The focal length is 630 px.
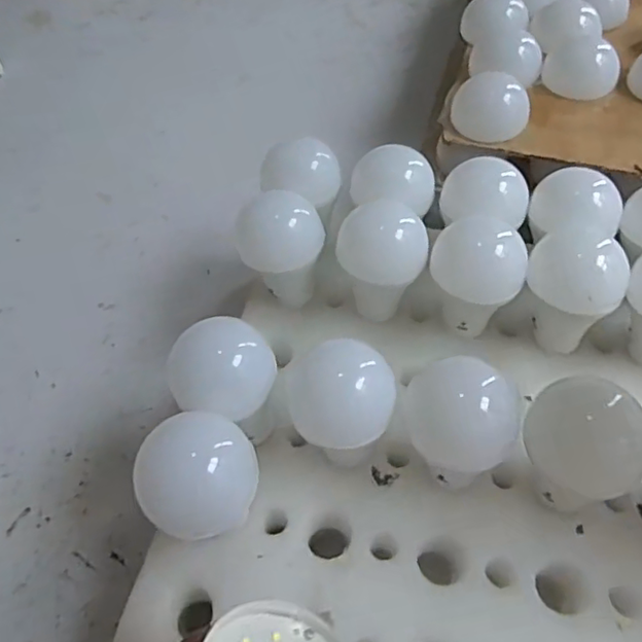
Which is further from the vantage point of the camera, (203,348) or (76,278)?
(76,278)

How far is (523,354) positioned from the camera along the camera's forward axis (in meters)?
0.488

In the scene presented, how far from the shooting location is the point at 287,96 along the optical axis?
832 millimetres

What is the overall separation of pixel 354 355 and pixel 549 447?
120 millimetres

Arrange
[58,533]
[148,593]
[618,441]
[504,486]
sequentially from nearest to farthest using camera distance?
[618,441] → [148,593] → [504,486] → [58,533]

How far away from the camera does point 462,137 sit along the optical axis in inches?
21.28

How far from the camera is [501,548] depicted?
40.1cm

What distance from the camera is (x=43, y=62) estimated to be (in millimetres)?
895

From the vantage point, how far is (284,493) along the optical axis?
0.422 metres

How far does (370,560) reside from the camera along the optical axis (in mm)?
399

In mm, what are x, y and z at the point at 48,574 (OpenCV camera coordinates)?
(-194, 179, 462)

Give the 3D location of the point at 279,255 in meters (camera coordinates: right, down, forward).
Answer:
(-0.030, -0.048, 0.454)

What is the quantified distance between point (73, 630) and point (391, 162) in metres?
0.403

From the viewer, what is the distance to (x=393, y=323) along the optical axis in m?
0.505

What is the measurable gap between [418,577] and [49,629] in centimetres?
25.2

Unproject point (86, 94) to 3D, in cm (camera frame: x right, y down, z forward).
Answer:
(-32.2, -31.2, 83.8)

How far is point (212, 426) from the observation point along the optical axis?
35.7 centimetres

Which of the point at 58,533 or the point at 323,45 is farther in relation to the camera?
the point at 323,45

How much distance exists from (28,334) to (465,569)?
17.19 inches

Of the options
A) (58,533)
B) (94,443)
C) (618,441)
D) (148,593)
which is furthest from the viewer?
(94,443)

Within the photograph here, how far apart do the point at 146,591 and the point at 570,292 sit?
32.6cm

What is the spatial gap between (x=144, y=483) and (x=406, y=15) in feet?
2.787

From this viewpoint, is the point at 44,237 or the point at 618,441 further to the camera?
the point at 44,237
